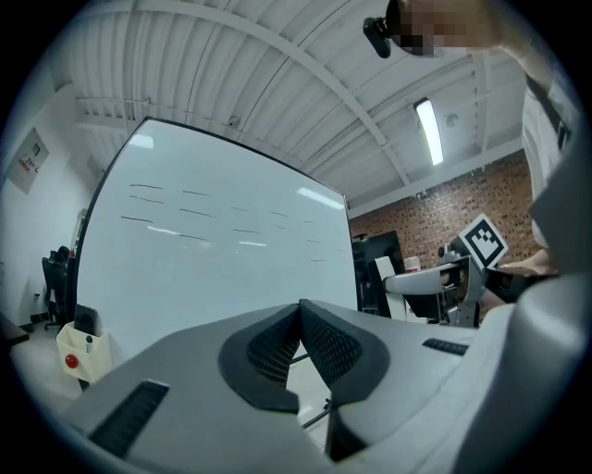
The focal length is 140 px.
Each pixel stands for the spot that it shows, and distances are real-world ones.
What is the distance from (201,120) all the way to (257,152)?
4.650ft

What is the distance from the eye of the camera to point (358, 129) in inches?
55.75

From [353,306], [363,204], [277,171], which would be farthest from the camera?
[363,204]

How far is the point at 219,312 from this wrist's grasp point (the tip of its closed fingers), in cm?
37.1

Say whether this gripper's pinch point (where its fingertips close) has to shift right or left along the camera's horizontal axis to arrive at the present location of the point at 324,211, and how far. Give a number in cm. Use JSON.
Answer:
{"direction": "right", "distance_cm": 15.0}

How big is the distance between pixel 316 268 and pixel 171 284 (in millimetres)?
545

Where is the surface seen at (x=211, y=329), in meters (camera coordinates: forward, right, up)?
(0.062, -0.047, -0.051)

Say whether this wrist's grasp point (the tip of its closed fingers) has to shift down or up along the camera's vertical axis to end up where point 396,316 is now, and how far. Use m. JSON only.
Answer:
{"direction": "down", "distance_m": 0.060}

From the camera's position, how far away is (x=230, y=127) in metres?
1.315

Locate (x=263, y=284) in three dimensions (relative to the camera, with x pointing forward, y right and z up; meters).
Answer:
(0.455, -0.114, -0.164)

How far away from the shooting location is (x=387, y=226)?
253.4 centimetres

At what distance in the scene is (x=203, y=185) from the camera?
0.408 meters

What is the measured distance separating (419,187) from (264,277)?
10.361 ft

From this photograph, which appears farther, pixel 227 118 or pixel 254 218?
pixel 227 118

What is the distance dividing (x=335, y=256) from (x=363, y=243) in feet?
5.362

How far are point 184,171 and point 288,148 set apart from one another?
1.690 meters

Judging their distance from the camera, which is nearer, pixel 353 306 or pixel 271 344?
pixel 271 344

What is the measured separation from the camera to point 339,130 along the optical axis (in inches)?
56.96

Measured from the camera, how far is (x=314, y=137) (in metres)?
1.559

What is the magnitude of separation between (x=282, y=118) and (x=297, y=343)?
1.877 meters

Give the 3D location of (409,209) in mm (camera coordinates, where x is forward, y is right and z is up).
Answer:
(2233, 2164, 520)

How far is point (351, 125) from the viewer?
4.512 feet

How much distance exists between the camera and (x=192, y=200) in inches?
14.87

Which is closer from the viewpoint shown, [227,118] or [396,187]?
[227,118]

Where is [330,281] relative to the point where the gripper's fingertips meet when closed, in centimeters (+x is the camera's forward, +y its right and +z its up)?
(55.1, 16.0, -17.0)

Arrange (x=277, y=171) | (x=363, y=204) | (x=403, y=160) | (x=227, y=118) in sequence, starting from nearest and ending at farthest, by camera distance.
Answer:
(x=277, y=171) → (x=227, y=118) → (x=403, y=160) → (x=363, y=204)

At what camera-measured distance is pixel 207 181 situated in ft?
1.378
